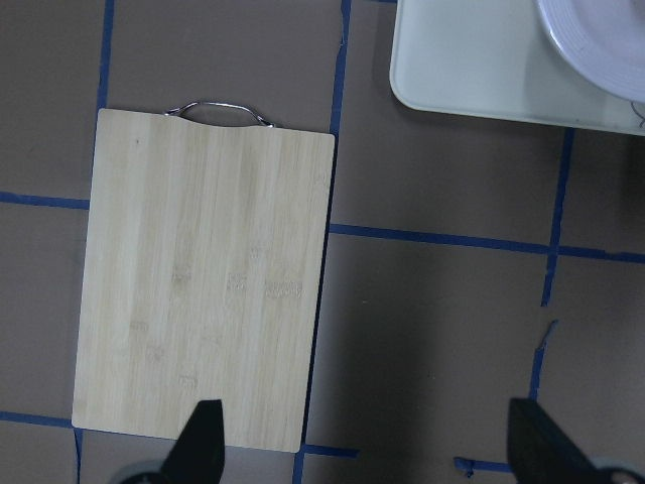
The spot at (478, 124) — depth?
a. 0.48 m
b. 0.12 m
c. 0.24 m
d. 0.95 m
a

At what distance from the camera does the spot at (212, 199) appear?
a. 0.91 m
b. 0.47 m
b

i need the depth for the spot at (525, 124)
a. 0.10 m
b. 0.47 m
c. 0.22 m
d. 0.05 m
b

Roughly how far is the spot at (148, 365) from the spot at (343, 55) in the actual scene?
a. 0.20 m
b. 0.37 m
b

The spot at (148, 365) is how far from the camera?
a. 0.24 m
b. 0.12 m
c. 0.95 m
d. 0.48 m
d

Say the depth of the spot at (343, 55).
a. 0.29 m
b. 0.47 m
b

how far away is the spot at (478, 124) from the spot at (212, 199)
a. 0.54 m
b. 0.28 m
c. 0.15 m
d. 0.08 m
b

